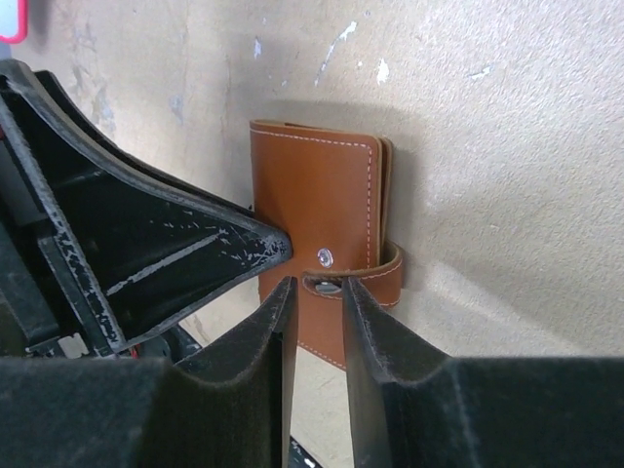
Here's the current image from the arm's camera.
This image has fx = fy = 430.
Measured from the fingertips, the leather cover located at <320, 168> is 5cm away.
